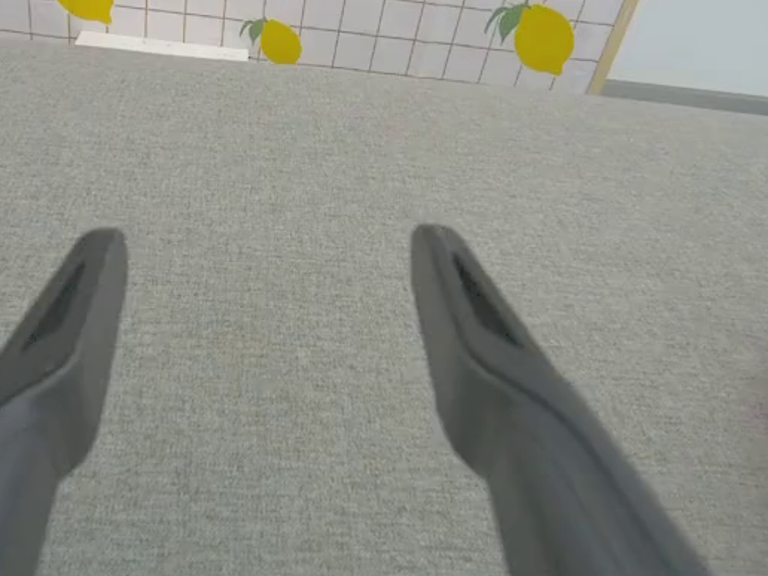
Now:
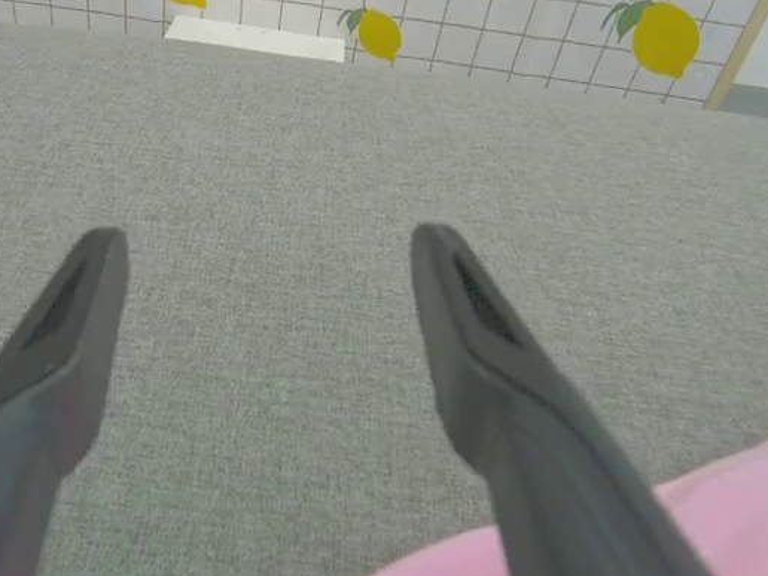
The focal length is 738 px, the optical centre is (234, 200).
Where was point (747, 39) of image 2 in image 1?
[616, 37]
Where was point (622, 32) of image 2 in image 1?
[504, 33]
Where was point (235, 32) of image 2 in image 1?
[142, 44]
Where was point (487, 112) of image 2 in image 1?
[354, 97]
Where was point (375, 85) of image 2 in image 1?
[252, 77]
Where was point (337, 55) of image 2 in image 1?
[240, 65]
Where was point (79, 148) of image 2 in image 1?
out of view
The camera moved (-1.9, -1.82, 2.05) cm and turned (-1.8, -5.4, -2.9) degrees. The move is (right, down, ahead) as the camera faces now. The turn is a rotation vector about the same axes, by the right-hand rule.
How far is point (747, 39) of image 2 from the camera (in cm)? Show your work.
Match in image 1: (616, 37)
Lens distortion: too large to triangulate
Depth ≈ 77.5 cm
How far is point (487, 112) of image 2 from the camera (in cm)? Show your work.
Match in image 1: (354, 97)
Lens distortion: small
Corrected for the turn = (354, 97) rotated by (1.8, 5.4, 2.9) degrees = (433, 79)
Shift in x = 433 - 487 = -54 px
Pixels from centre = 433 - 234 = 199 px
Depth = (focal length × move right - pixels from centre × move ahead) / shift = (738 × (-1.9) - 199 × 2.05) / (-54) = (-1402.2 - 407.95) / (-54) = -1810.15 / (-54) = 33.5 cm
